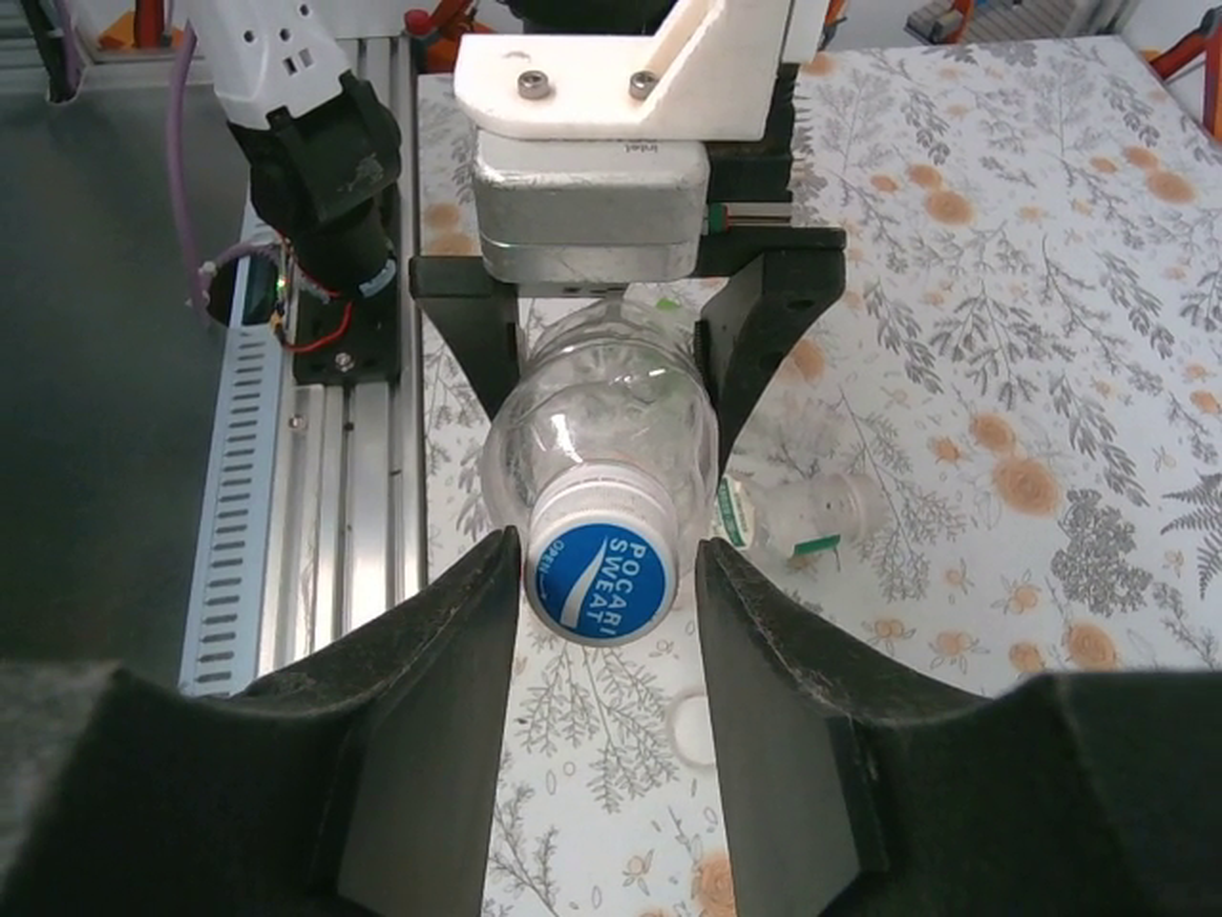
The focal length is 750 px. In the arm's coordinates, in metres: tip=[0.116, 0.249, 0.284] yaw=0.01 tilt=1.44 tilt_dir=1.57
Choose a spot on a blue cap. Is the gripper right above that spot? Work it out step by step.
Blue cap: pixel (602, 579)
Going straight down, the gripper lands at: (605, 552)
Error right in the image ≈ -0.001 m
Error up in the image ≈ -0.008 m
Image right, in the arm's axes = (cos(yaw), sin(yaw)) = (cos(0.01), sin(0.01)) = (1.000, 0.010)
Image up, in the arm's axes = (-sin(yaw), cos(yaw)) = (-0.010, 1.000)
Move = error right × image right + error up × image up = -0.001 × (1.000, 0.010) + (-0.008) × (-0.010, 1.000) = (-0.001, -0.008) m
New position = tip + move = (0.116, 0.249) + (-0.001, -0.008) = (0.115, 0.241) m
Distance to move = √((-0.001)² + (-0.008)²) = 0.008 m
Lined up (within 0.02 m)? 0.008 < 0.02, so yes
